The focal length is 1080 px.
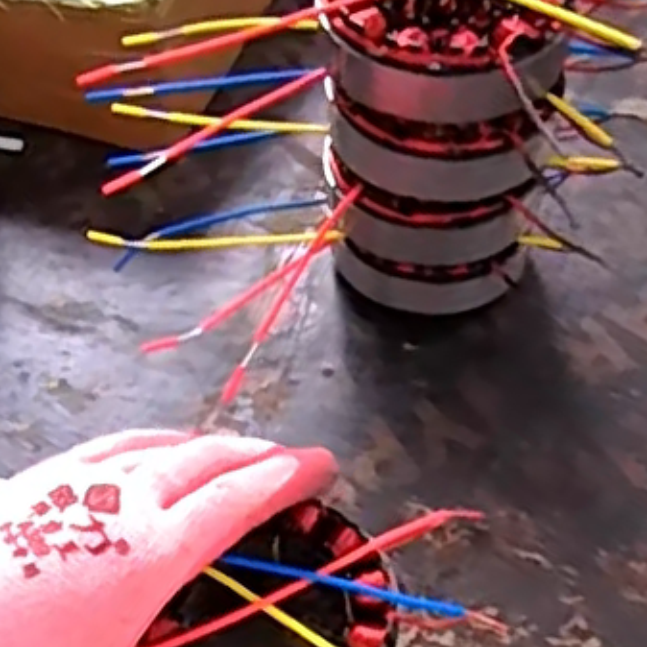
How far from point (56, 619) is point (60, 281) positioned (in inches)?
8.38

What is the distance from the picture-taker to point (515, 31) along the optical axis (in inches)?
13.90

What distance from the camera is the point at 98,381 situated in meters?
0.45

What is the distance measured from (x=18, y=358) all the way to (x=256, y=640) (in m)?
0.16

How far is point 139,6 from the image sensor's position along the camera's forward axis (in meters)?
0.47

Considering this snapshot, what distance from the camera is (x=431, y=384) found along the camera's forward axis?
454 millimetres

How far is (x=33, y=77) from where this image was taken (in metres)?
0.51

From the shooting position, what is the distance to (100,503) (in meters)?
0.33

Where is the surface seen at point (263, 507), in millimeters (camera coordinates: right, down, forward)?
(-19, 59, 346)

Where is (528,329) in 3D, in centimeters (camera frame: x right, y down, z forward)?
(8.7, 0.3, 46.6)

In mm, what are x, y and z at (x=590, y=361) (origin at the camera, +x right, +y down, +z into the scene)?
(110, 16, 455)

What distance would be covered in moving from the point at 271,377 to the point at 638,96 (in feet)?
0.82

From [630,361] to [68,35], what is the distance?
28.0cm

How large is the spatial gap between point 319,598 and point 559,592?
0.09 meters

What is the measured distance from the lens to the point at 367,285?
456 mm

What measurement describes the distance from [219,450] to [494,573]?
0.12m

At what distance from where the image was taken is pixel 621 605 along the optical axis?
392mm

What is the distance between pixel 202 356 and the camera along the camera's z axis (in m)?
0.46
